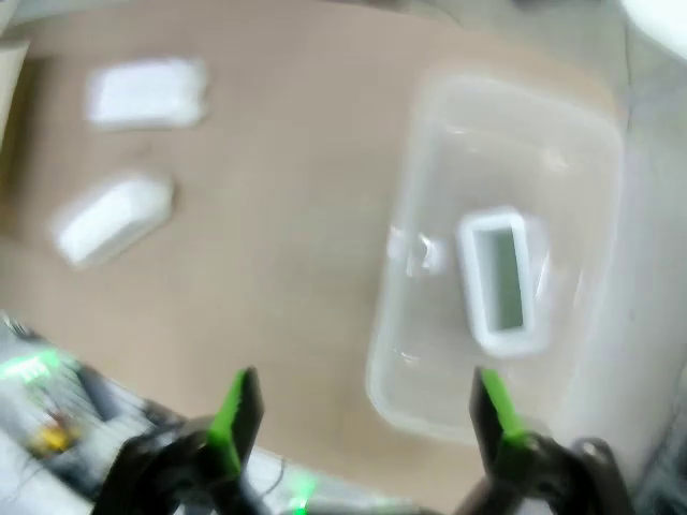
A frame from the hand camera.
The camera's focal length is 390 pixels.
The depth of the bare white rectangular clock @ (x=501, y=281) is 375 millimetres.
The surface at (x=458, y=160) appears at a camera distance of 409 millimetres.
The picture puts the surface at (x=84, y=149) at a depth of 473 millimetres.
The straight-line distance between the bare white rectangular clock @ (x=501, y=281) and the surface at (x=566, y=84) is 257 millimetres.
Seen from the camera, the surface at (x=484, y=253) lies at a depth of 381 millimetres.
